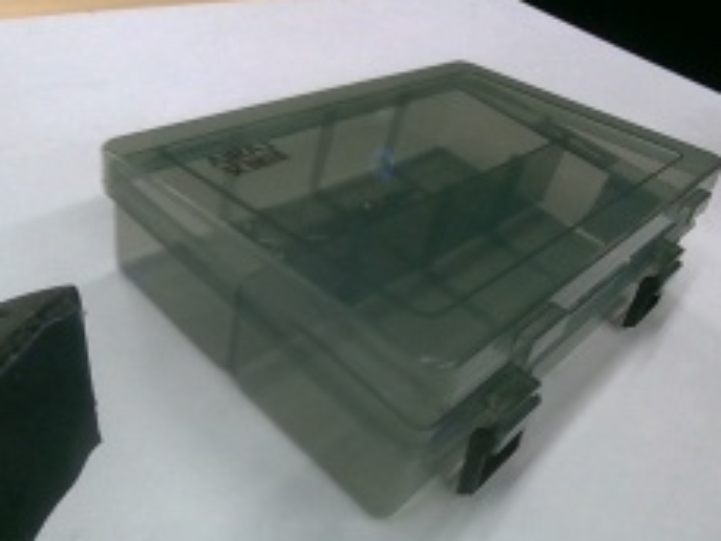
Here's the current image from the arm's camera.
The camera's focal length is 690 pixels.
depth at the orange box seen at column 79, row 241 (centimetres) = not in frame
